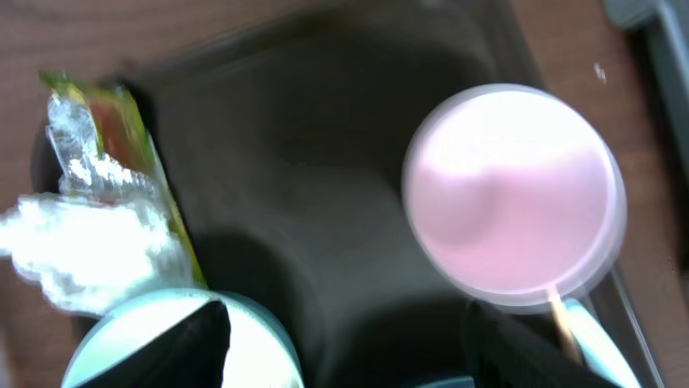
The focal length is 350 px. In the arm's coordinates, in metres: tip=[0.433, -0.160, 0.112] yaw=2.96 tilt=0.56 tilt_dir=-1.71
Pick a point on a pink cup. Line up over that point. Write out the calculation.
Pink cup: pixel (515, 201)
Spot straight below the gripper: (349, 270)
Offset right in the picture ~ 0.067 m
Offset up in the picture ~ 0.036 m
Picture right, in the arm's axes = (cos(yaw), sin(yaw)) = (cos(2.96), sin(2.96)) = (-0.984, 0.181)
Picture up, in the arm's axes = (-sin(yaw), cos(yaw)) = (-0.181, -0.984)
Move = offset right * picture right + offset up * picture up = 0.067 * (-0.984, 0.181) + 0.036 * (-0.181, -0.984) = (-0.072, -0.023) m
New position = tip + move = (0.433, -0.160) + (-0.072, -0.023) = (0.361, -0.183) m
Distance to move = sqrt((-0.072)**2 + (-0.023)**2) = 0.076 m
Lined up before moving (within 0.02 m)? 0.076 >= 0.02, so no
